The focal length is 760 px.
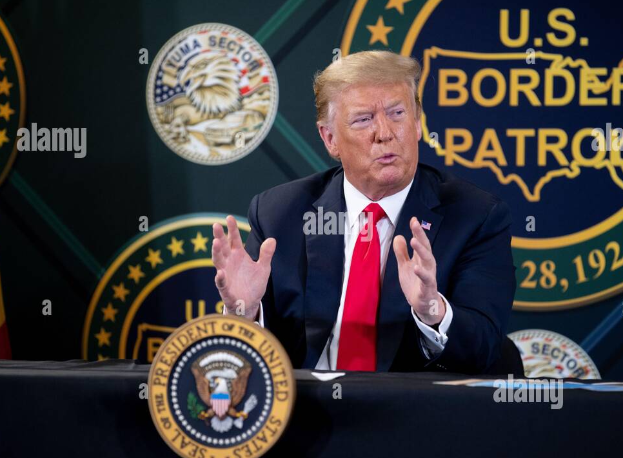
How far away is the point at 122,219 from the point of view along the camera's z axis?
332cm

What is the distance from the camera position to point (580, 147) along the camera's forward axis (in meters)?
3.12

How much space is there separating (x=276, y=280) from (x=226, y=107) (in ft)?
4.90

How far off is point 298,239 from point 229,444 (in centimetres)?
103

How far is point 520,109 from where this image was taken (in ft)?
10.3

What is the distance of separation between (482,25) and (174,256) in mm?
1622

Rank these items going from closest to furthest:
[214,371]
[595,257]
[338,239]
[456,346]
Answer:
[214,371] < [456,346] < [338,239] < [595,257]

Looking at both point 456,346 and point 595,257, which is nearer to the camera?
point 456,346

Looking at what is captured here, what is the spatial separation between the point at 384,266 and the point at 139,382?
915mm

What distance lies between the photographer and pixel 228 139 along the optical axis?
3269 millimetres

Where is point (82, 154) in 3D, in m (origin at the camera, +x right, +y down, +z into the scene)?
(-0.99, -0.32, 3.33)

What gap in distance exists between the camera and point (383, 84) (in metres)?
2.00

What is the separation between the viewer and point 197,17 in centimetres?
329

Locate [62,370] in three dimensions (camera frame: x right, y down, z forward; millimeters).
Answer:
(-373, 213, 1152)

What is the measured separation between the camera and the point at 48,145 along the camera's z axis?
11.0 feet

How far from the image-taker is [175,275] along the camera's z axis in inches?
130

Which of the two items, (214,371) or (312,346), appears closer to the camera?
(214,371)

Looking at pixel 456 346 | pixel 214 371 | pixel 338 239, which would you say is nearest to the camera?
pixel 214 371

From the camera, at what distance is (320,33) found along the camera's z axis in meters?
3.25

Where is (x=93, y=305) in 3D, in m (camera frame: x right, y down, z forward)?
(-0.94, 0.33, 3.32)

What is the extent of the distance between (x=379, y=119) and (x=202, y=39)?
1527mm

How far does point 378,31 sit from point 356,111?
134cm

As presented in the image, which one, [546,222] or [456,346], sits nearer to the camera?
[456,346]
